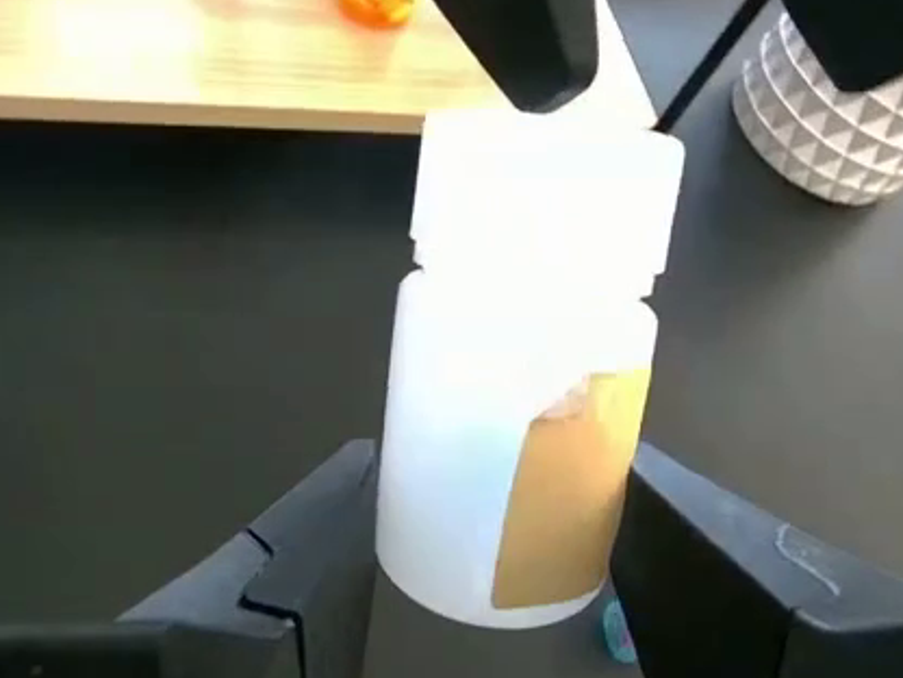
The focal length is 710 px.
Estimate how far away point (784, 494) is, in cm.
33.1
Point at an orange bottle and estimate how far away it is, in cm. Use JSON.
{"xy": [383, 14], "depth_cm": 33.0}
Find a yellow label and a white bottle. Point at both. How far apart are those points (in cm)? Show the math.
Yellow label: pixel (584, 433), depth ≈ 8.2 cm
White bottle: pixel (545, 194), depth ≈ 7.5 cm
Difference in the image plane ≈ 2.7 cm
Depth difference = 8.2 − 7.5 = 0.7 cm
Straight-line distance = √(difference in the image plane² + depth difference²) = √(2.7² + 0.7²) = 2.8 cm
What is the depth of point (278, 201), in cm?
33.7
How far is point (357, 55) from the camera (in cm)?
33.0
